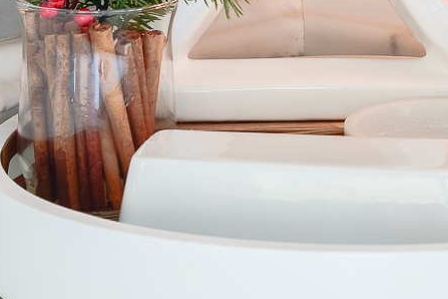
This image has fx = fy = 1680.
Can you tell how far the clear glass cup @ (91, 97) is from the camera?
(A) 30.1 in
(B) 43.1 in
(A)
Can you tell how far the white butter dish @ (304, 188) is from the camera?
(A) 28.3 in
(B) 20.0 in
(A)
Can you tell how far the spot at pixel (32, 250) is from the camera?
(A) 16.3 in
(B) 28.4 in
(B)
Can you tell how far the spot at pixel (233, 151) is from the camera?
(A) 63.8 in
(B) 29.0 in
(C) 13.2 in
(B)
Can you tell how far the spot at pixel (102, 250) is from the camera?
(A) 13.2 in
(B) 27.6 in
(B)
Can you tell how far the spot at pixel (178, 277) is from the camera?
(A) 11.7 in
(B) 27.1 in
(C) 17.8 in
(B)
